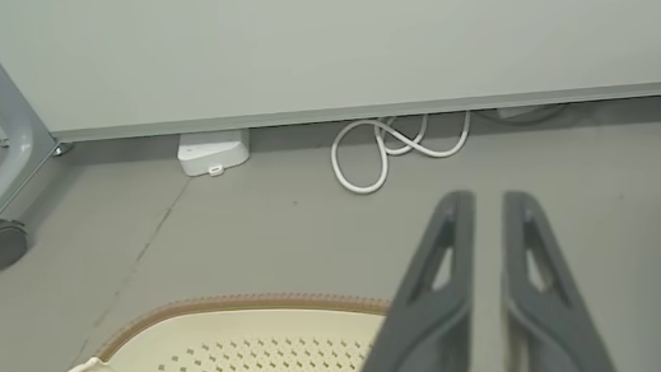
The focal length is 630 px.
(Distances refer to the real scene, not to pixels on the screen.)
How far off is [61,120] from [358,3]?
48.9 cm

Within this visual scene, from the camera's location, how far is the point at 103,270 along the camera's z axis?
0.878 meters

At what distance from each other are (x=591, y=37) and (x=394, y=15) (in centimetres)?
24.1

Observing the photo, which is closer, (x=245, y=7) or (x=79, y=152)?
(x=245, y=7)

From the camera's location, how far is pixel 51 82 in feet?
3.109

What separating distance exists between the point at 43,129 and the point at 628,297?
845mm

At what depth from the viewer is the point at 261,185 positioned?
920 mm

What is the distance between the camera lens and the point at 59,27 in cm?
87.8

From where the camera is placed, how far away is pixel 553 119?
2.782 feet

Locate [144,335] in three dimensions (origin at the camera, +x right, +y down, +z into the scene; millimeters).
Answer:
(-148, 122, 564)

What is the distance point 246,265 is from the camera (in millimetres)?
813

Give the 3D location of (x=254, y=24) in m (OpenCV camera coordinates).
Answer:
(-0.090, -0.199, 0.807)

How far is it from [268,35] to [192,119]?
0.194 meters

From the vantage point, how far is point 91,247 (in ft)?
3.021

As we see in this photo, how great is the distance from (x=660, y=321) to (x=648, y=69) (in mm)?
327

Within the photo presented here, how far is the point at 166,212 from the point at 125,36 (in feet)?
0.779

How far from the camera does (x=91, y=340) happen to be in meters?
0.793

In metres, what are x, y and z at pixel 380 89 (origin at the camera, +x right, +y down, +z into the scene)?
(0.065, -0.128, 0.833)

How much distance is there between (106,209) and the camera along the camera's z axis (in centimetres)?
97.7

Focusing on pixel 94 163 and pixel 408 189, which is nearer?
pixel 408 189
